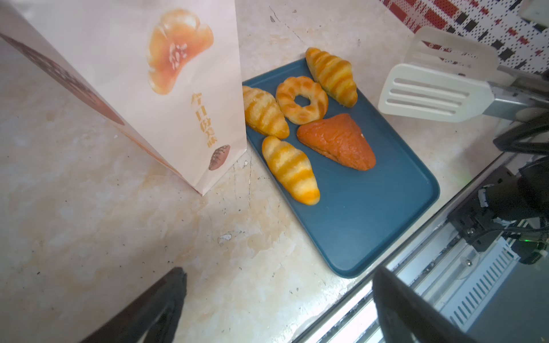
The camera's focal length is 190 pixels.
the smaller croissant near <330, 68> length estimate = 14.8 cm
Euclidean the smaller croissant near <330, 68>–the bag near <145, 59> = 34.8 cm
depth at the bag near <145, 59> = 11.9 cm
